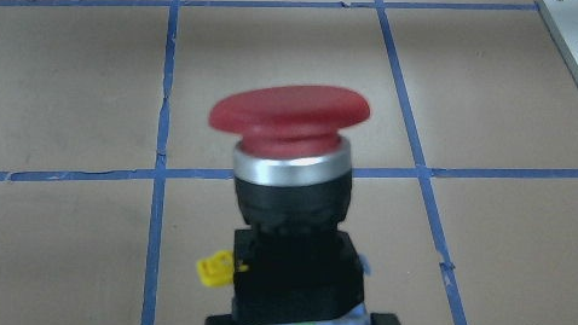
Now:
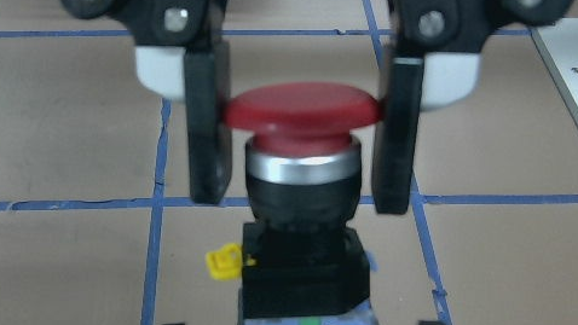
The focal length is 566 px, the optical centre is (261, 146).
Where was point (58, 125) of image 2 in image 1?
[57, 95]
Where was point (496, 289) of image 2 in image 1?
[504, 262]
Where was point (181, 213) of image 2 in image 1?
[184, 185]
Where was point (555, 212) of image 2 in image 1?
[564, 186]
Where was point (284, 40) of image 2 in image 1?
[288, 12]
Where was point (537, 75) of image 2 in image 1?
[545, 49]
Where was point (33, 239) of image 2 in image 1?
[32, 210]
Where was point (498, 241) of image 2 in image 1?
[506, 214]
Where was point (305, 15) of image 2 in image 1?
out of view
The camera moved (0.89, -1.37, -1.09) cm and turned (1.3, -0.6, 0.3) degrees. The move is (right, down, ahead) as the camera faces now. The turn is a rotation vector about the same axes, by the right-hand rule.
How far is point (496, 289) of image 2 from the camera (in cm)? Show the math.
Match in image 1: (504, 262)
Lens distortion: small
Corrected for the turn = (504, 262) rotated by (-1.3, 0.6, -0.3) degrees = (513, 275)
Shift in x = 513 − 496 = 17 px
Pixels from centre = 513 − 261 = 252 px
Depth = (focal length × move right − pixels from centre × move ahead) / shift = (566 × 0.89 − 252 × (-1.09)) / 17 = (503.74 − (-274.68)) / 17 = 778.42 / 17 = 45.8 cm
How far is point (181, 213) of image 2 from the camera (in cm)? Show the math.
Match in image 1: (184, 185)
Lens distortion: small
Corrected for the turn = (184, 185) rotated by (-1.3, 0.6, -0.3) degrees = (190, 198)
Shift in y = 198 − 213 = -15 px
Pixels from centre = 198 − 146 = 52 px
Depth = (focal length × move down − pixels from centre × move ahead) / shift = (566 × (-1.37) − 52 × (-1.09)) / (-15) = (-775.42 − (-56.68)) / (-15) = -718.74 / (-15) = 47.9 cm
